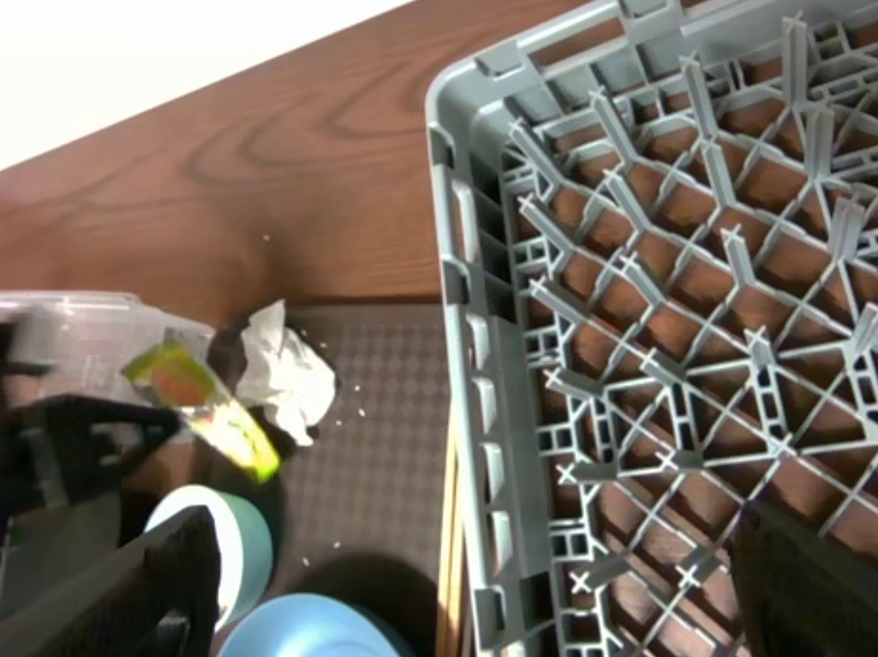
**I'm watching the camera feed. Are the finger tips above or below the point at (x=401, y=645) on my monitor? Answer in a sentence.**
In the image, the finger tips are above the point at (x=401, y=645).

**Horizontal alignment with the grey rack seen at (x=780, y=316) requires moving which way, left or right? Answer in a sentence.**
I'd say right.

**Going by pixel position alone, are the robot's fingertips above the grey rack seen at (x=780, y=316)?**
No.

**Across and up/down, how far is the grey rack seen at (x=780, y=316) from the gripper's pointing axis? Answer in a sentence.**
Shift 17.7 cm right and 7.4 cm down.

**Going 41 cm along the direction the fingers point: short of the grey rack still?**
No

